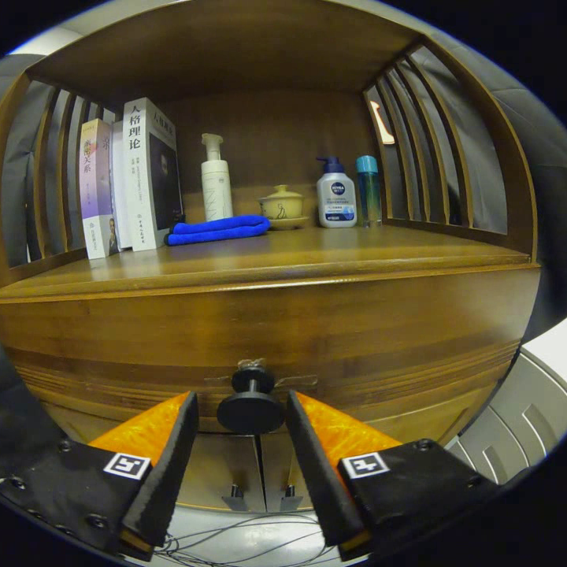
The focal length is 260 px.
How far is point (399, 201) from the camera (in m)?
0.386
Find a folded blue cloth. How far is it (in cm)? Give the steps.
Location: (218, 229)
Opposite edges: (168, 236), (270, 223)
Apparent span = √((270 − 168)² + (236 − 223)²) = 103 px
Physical span ≈ 13.2 cm
Depth = focal length × physical span / apparent span = 260 × 13.2 / 103 = 33.3 cm
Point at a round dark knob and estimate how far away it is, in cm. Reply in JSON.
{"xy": [250, 407], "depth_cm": 11.8}
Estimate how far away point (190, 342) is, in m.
0.147
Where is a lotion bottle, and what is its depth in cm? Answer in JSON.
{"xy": [336, 197], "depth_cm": 36.0}
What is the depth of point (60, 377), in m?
0.169
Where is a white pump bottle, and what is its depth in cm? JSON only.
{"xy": [215, 181], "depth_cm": 34.7}
